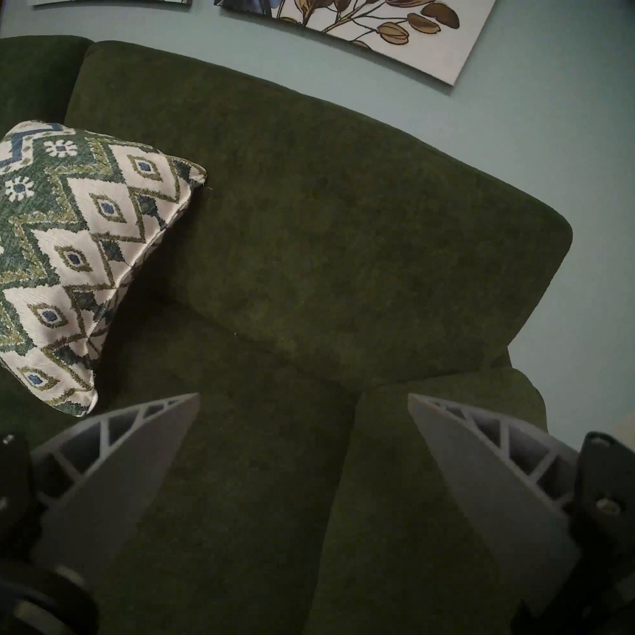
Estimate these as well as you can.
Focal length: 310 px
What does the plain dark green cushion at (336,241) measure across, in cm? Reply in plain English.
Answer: 43.7cm wide.
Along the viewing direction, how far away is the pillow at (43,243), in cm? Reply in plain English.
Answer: It's 34.3cm away.
